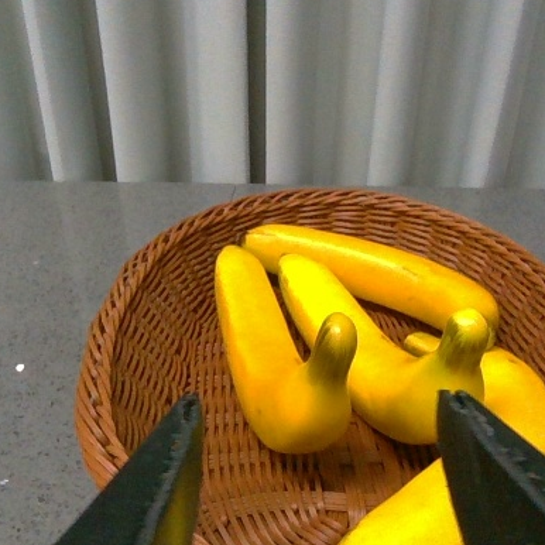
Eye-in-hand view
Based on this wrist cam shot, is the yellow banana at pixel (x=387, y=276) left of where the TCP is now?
Nope
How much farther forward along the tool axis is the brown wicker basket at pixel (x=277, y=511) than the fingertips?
Roughly 0.091 m
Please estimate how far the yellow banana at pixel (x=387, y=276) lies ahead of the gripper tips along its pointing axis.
Roughly 0.246 m
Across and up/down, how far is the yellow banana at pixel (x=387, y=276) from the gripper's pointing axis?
0.078 m right, 0.114 m down
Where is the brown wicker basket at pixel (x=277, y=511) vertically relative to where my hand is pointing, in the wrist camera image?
0.148 m down
